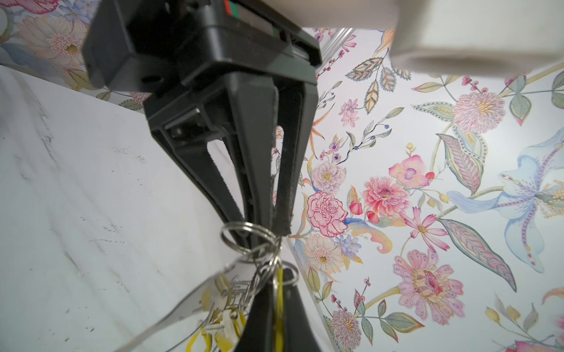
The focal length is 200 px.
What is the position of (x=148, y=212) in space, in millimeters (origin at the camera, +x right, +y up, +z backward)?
(-272, -93, -424)

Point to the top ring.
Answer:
[225,236]

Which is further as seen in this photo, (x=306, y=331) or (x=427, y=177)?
(x=427, y=177)

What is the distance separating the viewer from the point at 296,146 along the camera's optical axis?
4.10 inches

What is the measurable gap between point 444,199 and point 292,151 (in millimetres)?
576

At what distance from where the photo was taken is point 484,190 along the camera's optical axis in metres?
0.452

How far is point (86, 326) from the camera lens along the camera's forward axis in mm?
269

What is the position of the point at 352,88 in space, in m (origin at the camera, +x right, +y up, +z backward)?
(0.274, 0.257, -0.695)

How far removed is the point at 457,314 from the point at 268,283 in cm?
61.8

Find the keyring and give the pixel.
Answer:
(223, 340)

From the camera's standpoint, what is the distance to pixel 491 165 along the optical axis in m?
0.450

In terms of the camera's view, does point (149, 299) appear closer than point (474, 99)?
Yes

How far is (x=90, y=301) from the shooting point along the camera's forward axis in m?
0.286

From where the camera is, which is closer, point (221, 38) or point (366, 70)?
point (221, 38)

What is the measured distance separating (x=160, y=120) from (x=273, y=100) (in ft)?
0.169

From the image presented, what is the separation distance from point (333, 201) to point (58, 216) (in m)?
0.655

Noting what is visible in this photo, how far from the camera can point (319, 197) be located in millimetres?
707

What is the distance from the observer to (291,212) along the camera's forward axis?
11.7cm

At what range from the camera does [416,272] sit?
1.661 ft
